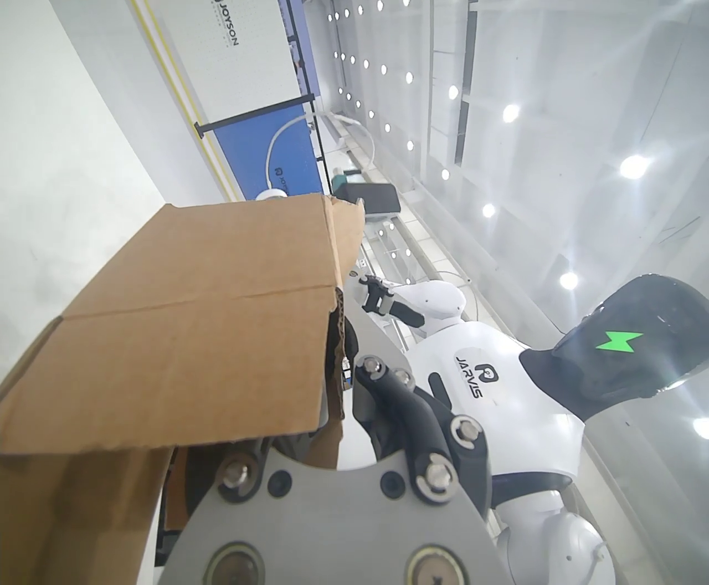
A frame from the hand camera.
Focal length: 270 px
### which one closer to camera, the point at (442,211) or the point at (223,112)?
the point at (223,112)

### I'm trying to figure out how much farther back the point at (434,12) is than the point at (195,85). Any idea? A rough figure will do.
6 ft

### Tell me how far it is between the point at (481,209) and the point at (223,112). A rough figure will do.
15 ft

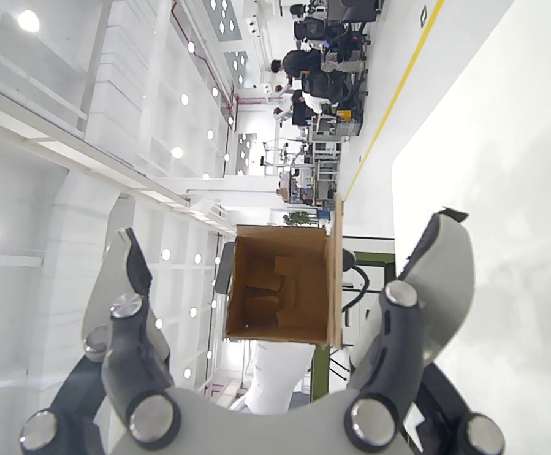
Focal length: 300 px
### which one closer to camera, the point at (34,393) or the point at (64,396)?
the point at (64,396)

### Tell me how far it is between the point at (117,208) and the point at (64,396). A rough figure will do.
20 ft

